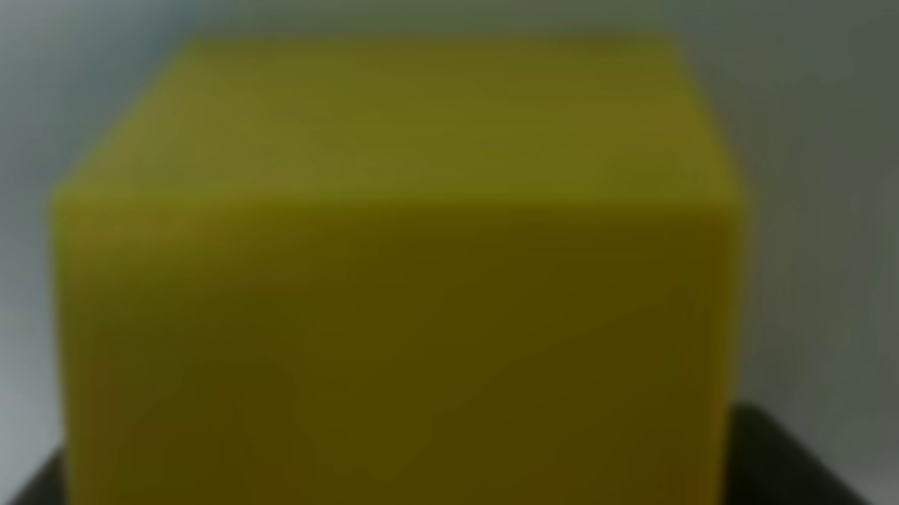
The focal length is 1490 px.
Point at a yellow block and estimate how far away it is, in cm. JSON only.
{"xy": [402, 356], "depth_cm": 9.7}
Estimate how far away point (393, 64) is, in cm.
12.4
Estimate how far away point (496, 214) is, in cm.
9.4
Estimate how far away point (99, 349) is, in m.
0.10
